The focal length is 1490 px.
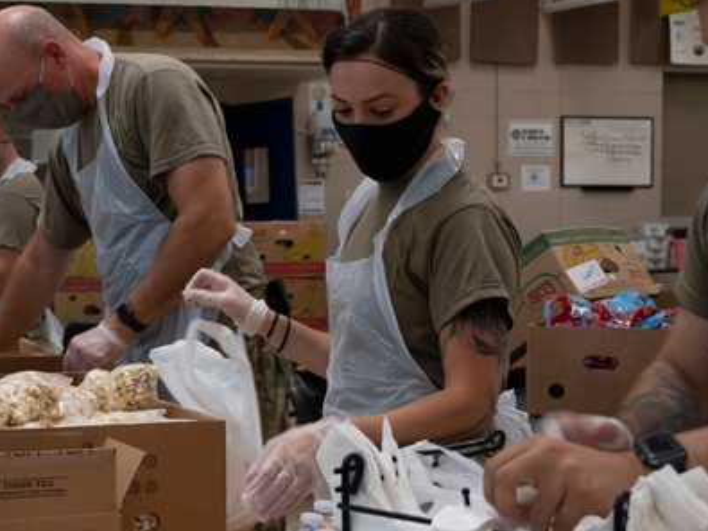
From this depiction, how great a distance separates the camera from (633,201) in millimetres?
12003

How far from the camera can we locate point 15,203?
5385mm

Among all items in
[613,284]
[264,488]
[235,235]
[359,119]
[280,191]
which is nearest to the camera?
[264,488]

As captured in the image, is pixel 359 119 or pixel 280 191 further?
pixel 280 191

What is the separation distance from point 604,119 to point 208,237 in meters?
8.89

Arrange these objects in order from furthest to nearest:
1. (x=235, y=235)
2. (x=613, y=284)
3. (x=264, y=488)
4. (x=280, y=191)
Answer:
1. (x=280, y=191)
2. (x=613, y=284)
3. (x=235, y=235)
4. (x=264, y=488)

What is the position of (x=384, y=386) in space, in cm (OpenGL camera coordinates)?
(5, -21, -258)

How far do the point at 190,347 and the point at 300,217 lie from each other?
8244 mm

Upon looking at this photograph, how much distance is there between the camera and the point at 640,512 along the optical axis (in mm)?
1202

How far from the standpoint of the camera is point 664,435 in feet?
4.53

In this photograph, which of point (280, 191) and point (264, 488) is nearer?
point (264, 488)

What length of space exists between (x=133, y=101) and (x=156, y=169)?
18 centimetres

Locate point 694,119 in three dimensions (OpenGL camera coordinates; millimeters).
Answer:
(2758, 1184, -12318)

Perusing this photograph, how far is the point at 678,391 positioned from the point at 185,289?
130cm

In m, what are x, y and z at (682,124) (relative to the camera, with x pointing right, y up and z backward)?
(2.65, 1.14, -12.28)

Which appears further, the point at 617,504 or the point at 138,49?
the point at 138,49

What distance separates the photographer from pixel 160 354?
9.07 feet

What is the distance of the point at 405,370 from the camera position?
255cm

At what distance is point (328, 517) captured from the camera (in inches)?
70.0

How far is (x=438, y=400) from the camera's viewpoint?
7.50ft

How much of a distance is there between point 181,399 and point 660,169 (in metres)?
9.92

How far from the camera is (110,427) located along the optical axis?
89.0 inches

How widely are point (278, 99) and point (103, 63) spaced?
729cm
